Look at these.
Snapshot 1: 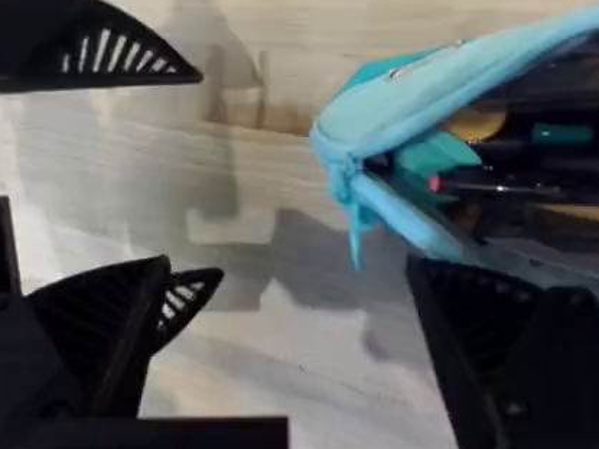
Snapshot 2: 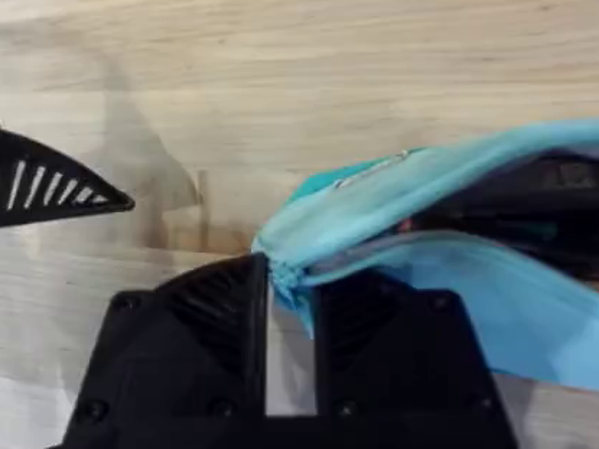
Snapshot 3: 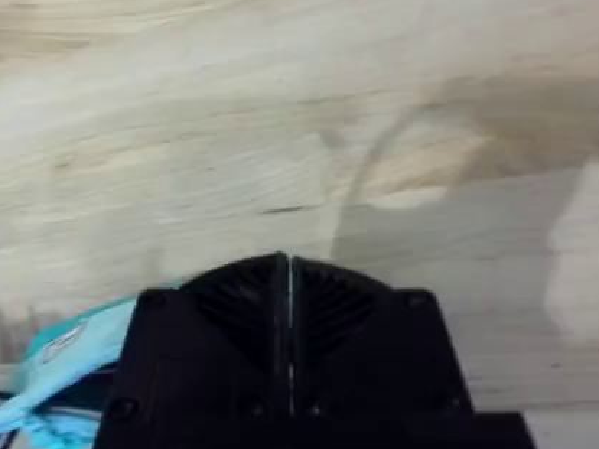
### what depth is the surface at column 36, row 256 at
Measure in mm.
Around 399 millimetres

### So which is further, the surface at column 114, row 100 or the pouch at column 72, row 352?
The surface at column 114, row 100

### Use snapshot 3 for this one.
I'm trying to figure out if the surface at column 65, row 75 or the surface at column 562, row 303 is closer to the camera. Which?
The surface at column 562, row 303

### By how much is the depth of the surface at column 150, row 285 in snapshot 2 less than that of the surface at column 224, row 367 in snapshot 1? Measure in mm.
46 millimetres

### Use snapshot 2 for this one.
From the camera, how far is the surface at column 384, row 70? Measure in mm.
Around 264 millimetres

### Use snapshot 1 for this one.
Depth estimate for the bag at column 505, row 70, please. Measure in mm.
Around 174 millimetres

